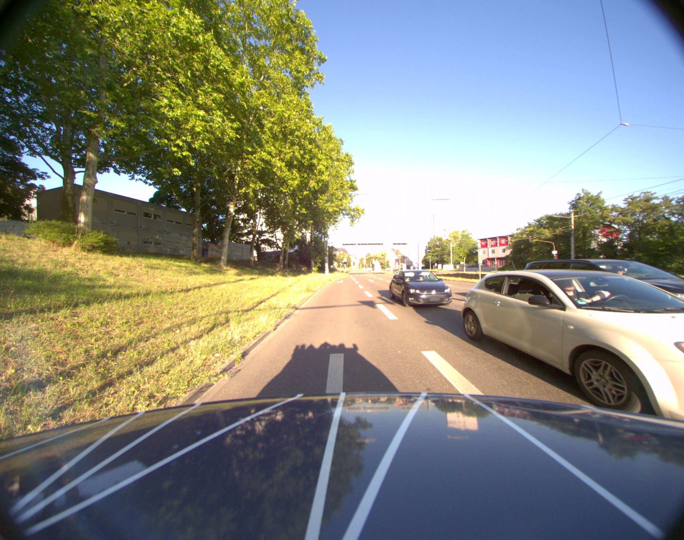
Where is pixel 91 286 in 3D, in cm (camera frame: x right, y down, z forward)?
(-789, 42, 753)

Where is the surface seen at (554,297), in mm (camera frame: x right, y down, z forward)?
(2811, 336, 3206)

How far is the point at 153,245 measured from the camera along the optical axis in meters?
26.4

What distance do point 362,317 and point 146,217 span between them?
106 ft

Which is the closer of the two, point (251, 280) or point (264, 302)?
point (264, 302)

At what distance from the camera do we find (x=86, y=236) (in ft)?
35.4

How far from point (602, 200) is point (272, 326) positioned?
2384 inches

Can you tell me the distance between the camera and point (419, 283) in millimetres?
10802

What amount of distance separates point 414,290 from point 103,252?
14.1 m

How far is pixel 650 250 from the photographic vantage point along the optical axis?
106 ft

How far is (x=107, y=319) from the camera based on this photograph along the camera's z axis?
219 inches

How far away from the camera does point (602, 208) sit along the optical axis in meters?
42.1

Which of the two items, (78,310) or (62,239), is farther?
(62,239)

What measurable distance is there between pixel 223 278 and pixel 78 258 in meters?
6.92

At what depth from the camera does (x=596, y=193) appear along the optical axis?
4139cm

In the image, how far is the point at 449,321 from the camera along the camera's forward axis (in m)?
7.26

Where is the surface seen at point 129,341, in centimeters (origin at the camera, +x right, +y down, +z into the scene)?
(-425, 136, 477)

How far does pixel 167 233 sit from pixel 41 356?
96.0 ft

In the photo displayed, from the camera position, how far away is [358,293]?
16457 mm

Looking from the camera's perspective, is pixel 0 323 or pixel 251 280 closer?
pixel 0 323

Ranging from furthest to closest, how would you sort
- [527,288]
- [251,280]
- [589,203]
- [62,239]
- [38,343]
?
[589,203] > [251,280] > [62,239] > [38,343] > [527,288]

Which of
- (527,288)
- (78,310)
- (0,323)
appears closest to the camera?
(527,288)

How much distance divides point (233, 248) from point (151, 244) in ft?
40.4
